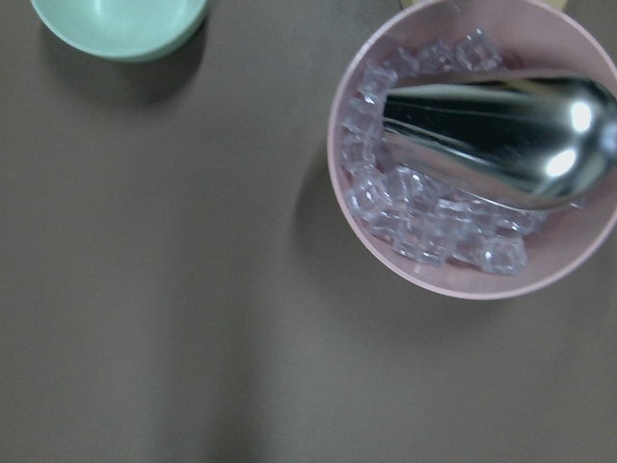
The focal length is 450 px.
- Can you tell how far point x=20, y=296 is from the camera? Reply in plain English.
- From the lens, point x=20, y=296 is about 369 millimetres away.
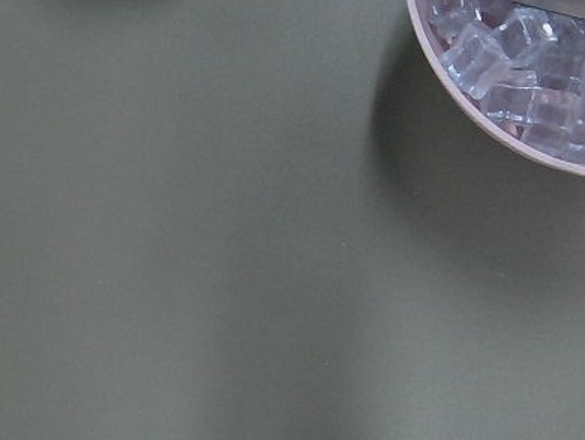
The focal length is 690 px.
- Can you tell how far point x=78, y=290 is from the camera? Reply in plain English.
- From the lens, point x=78, y=290 is about 414 millimetres away.
